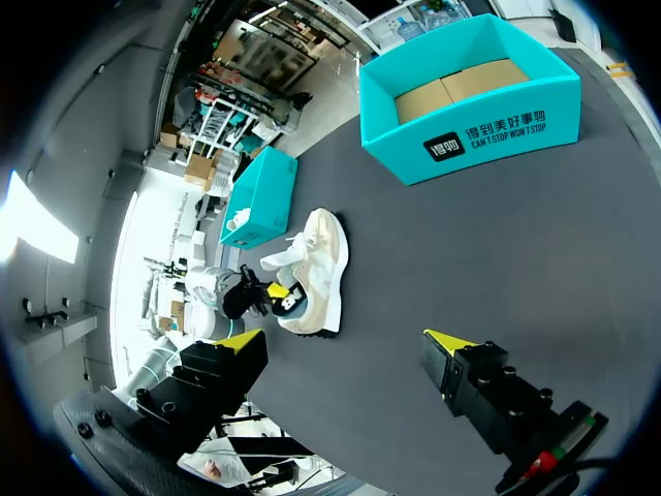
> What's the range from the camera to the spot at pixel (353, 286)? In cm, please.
44.4
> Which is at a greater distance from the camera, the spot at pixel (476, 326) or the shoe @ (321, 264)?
shoe @ (321, 264)
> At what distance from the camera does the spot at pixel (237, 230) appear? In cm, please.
67.6
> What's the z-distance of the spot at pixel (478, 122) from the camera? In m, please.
0.214
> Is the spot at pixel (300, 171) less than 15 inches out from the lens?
no
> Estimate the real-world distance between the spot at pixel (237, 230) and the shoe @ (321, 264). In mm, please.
412
